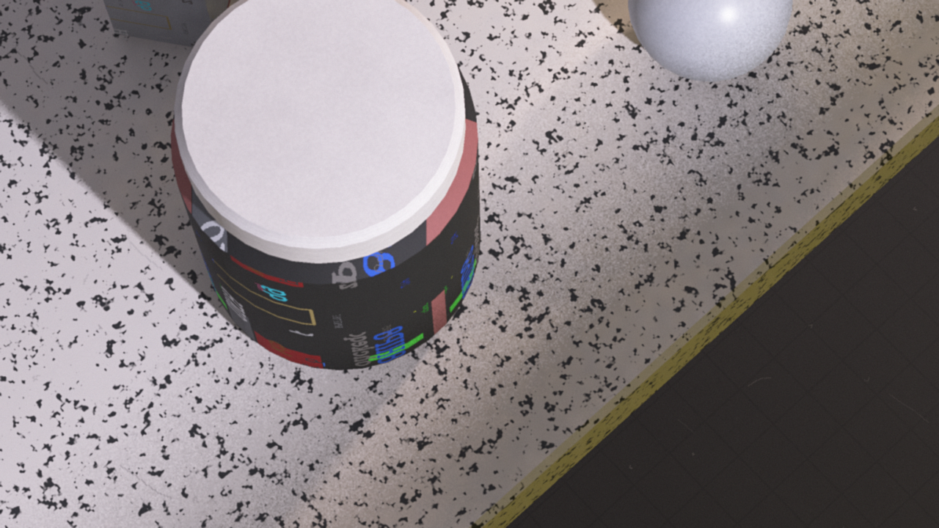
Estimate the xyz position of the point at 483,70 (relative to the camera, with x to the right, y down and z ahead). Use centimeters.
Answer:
(0.4, -5.2, 73.7)

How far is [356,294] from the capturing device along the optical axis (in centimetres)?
64.4

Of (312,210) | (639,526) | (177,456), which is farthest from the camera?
(639,526)

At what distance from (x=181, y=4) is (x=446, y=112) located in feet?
0.38

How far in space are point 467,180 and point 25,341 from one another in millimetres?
143

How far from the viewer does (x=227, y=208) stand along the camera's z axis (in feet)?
2.03

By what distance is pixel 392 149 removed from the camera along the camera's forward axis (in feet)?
2.04

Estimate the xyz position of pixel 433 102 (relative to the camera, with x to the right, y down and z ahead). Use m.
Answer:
(-0.008, -0.037, 0.625)

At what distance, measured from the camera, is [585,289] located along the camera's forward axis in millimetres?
718

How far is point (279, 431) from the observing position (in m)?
0.71

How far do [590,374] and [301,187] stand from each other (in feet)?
0.41

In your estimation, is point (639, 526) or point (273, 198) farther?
point (639, 526)

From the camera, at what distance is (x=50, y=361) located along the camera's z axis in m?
0.71

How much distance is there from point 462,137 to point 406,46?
0.02 metres

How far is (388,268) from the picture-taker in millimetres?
634

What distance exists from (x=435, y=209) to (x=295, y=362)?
0.292 ft

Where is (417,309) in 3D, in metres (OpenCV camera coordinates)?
(-0.013, 0.011, 0.677)

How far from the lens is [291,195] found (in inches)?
24.36

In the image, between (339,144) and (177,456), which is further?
(177,456)

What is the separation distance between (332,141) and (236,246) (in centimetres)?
3.5

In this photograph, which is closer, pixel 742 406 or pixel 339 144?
pixel 339 144

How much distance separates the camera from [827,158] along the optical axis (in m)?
0.73

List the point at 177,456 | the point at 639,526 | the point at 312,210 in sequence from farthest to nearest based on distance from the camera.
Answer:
the point at 639,526, the point at 177,456, the point at 312,210
